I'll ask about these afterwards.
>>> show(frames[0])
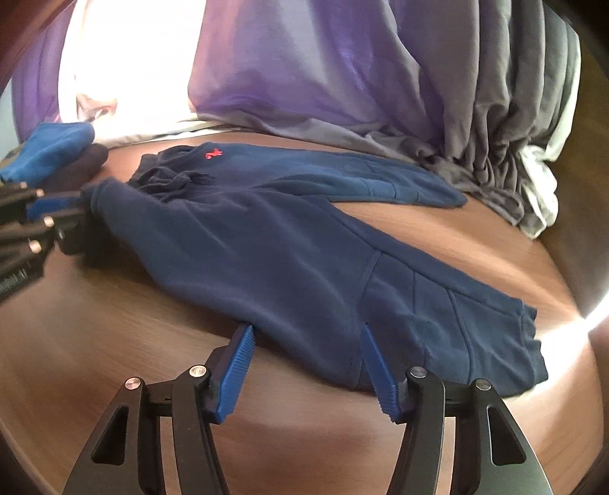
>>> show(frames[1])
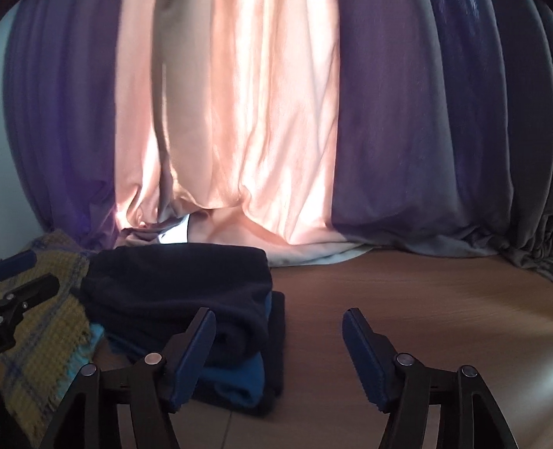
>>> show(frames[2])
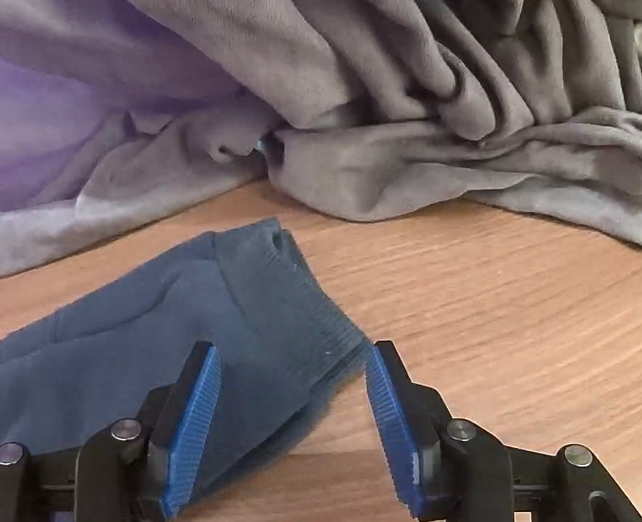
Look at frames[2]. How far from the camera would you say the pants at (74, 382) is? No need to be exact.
147 mm.
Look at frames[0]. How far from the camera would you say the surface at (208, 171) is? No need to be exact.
241 mm.
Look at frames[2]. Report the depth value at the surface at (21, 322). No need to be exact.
228 mm.
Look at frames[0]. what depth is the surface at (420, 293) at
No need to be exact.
168 mm.
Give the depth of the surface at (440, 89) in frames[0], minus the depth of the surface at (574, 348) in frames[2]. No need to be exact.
122 mm.
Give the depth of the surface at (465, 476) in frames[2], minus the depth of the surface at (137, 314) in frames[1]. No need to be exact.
-149 mm.
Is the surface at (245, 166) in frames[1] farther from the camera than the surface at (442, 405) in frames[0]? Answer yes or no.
Yes.
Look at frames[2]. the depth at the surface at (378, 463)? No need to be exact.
138 mm.
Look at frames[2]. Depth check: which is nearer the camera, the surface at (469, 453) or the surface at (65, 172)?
The surface at (469, 453).
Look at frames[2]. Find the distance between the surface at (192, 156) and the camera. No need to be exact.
253 mm.
